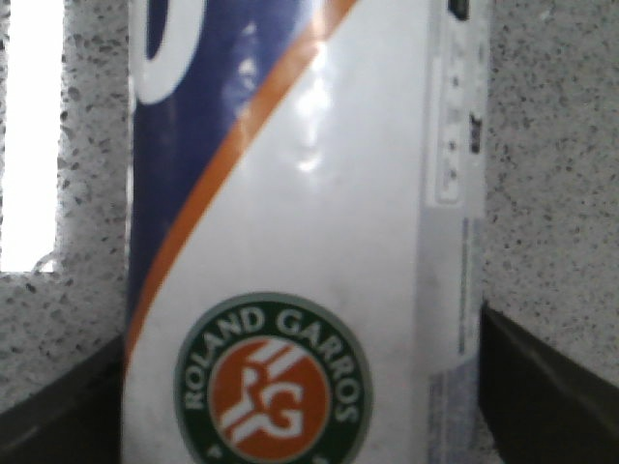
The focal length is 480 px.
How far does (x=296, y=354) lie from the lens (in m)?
0.069

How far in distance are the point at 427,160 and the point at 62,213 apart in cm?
9.6

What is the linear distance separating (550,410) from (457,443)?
16mm

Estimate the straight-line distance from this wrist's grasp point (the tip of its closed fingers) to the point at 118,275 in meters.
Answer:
0.057

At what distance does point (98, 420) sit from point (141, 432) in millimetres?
13

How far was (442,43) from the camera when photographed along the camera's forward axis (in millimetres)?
71

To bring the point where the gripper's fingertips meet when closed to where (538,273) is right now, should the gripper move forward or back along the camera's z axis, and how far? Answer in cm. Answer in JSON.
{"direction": "forward", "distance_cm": 5.7}

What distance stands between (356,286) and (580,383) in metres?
0.043

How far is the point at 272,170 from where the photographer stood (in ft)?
0.222

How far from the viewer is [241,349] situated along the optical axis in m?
0.069

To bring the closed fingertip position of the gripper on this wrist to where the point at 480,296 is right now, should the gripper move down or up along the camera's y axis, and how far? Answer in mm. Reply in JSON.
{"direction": "up", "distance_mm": 18}

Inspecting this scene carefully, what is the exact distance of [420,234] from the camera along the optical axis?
0.237ft

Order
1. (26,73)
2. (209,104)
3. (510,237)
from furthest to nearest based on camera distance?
(510,237) > (26,73) > (209,104)

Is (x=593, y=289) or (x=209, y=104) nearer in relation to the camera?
(x=209, y=104)

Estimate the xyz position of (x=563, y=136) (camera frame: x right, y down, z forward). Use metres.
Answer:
(0.094, -0.031, 0.175)

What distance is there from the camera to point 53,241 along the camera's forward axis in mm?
122

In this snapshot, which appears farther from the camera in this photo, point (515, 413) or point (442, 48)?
point (515, 413)

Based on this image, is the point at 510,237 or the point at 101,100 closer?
the point at 101,100

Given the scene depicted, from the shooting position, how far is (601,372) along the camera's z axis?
18.5 centimetres

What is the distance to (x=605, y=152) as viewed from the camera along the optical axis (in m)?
0.182

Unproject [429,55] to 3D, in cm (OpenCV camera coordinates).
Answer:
(1.8, -2.4, 7.1)

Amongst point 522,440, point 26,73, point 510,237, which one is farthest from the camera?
point 510,237

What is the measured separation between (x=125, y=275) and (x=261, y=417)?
0.073 meters

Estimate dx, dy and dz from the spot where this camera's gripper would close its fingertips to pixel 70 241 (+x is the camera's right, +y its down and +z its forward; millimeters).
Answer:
(-64, -27, 7)

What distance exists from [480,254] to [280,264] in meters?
0.040

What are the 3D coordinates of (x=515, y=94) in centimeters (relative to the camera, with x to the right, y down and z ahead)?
(7.3, -4.4, 16.7)

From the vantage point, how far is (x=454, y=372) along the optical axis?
79 millimetres
